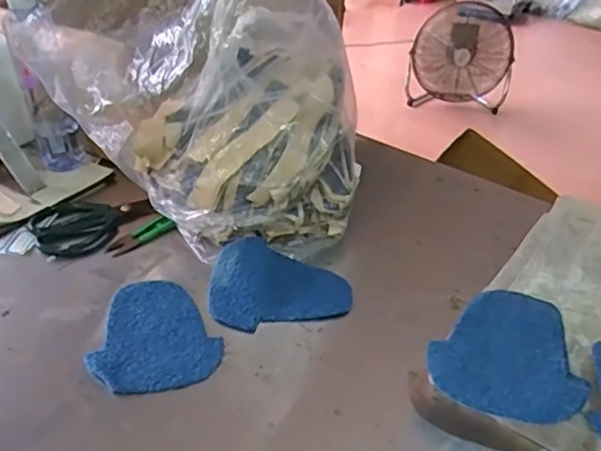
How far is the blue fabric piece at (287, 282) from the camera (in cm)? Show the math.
Endpoints: (218, 255), (345, 315)
Real size ≈ 15.0 cm
Apparent size = √((345 − 218)² + (315 − 255)²) = 140 px
Focal length ≈ 590 px
Distance = focal length × real size / apparent size = 590 × 15.0 / 140 = 63.2 cm
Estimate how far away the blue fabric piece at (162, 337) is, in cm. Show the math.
Endpoints: (84, 357), (223, 357)
Real size ≈ 14.1 cm
Apparent size = 223 − 84 = 139 px
Distance = focal length × real size / apparent size = 590 × 14.1 / 139 = 59.8 cm
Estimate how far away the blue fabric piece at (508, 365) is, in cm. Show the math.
Endpoints: (434, 384), (589, 384)
Real size ≈ 14.0 cm
Apparent size = 589 − 434 = 155 px
Distance = focal length × real size / apparent size = 590 × 14.0 / 155 = 53.3 cm
